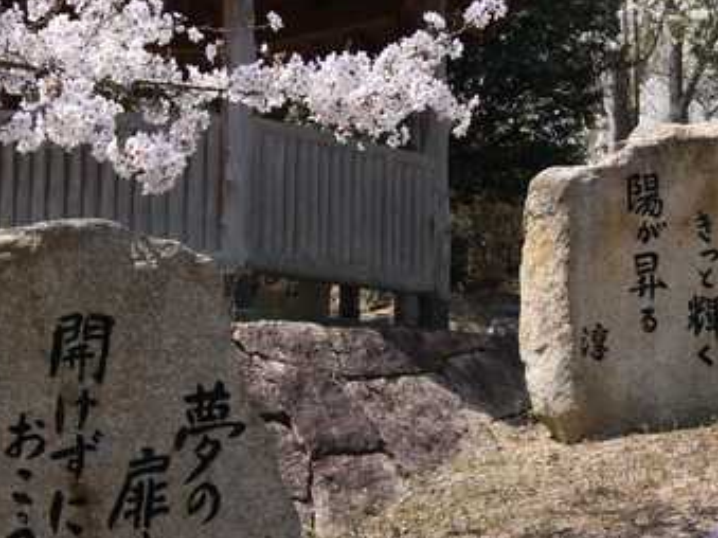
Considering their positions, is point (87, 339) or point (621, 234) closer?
point (87, 339)

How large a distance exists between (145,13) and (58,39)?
3.52 ft

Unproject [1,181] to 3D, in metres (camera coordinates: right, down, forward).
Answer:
(-2.18, -0.54, 9.08)

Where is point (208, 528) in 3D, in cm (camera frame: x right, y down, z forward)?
(-48, 83, 473)

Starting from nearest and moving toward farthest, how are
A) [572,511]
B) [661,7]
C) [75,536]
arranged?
[75,536] < [572,511] < [661,7]

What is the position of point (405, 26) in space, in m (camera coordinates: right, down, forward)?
(0.36, -1.85, 11.20)

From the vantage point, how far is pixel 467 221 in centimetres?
1608

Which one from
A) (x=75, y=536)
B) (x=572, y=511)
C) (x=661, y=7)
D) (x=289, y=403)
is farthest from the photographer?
(x=661, y=7)

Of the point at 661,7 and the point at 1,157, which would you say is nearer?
the point at 1,157

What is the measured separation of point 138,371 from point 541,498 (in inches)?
145

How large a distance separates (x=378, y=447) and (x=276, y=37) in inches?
205

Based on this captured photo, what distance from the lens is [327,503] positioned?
842cm

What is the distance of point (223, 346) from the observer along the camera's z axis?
4813 millimetres

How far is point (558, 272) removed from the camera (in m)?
9.29

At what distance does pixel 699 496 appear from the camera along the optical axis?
7.43 metres

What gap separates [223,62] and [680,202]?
10.8 feet

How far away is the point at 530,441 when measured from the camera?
955 centimetres

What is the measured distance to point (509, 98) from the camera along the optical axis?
596 inches

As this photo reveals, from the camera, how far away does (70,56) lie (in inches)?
258

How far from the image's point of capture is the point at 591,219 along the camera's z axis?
30.7 feet

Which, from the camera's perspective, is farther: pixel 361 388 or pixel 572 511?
pixel 361 388

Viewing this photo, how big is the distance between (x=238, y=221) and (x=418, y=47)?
1578 mm

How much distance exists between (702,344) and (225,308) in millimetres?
5133
